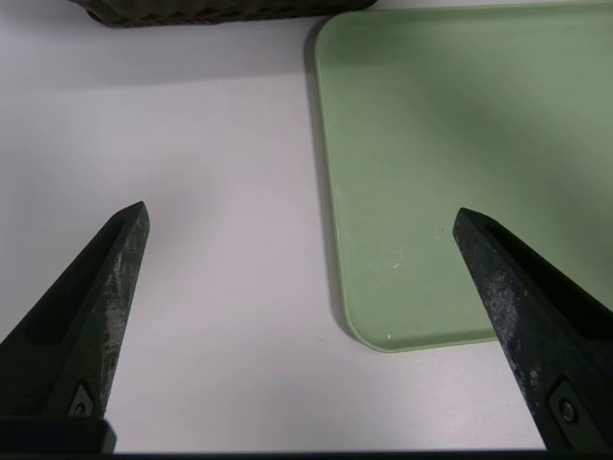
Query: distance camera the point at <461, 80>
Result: Roughly 353 millimetres from the viewpoint.
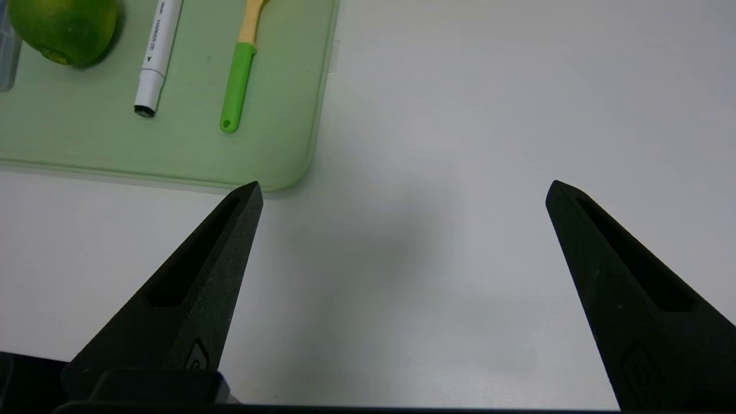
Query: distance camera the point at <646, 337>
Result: Roughly 73 millimetres from the viewpoint.
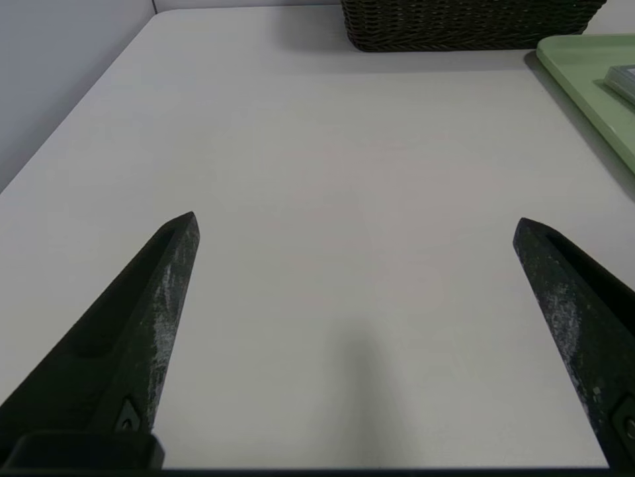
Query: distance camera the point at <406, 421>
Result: Roughly 169 millimetres from the viewpoint.
